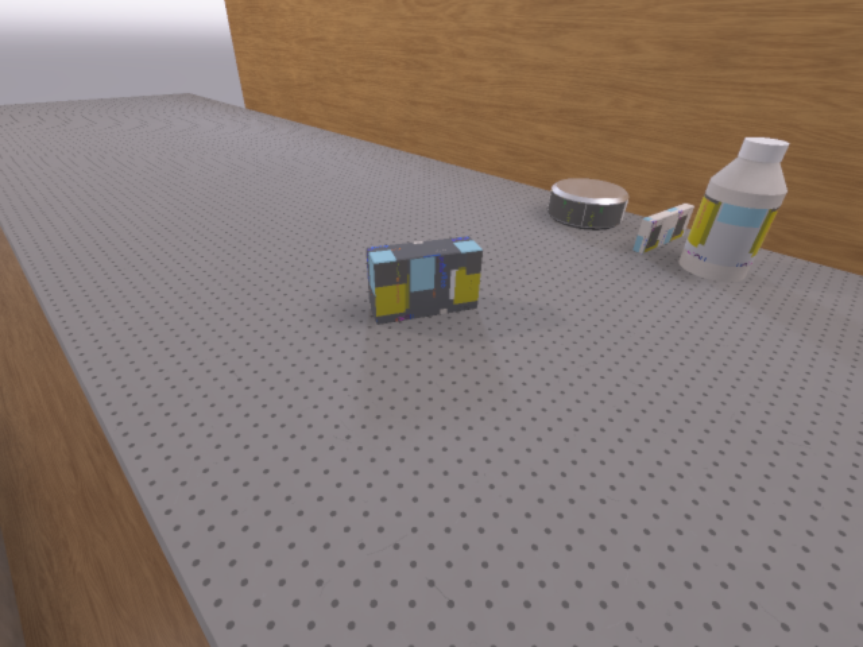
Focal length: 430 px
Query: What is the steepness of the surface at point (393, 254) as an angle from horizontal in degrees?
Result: 2 degrees
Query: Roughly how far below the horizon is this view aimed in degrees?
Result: 34 degrees
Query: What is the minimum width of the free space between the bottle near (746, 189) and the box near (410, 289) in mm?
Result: 215mm
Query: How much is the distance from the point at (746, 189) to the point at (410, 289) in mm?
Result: 281mm
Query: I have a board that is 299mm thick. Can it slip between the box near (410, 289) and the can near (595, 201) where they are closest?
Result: no
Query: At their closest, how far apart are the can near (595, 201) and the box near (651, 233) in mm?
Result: 44mm
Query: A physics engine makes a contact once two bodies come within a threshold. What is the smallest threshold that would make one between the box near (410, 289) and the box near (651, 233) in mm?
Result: 198mm
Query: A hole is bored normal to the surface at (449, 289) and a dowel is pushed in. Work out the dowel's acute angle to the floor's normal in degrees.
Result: 90 degrees
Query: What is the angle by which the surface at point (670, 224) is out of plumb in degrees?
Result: 0 degrees
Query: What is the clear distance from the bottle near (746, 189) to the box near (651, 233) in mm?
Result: 26mm
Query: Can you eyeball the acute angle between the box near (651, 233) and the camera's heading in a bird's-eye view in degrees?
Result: 52 degrees
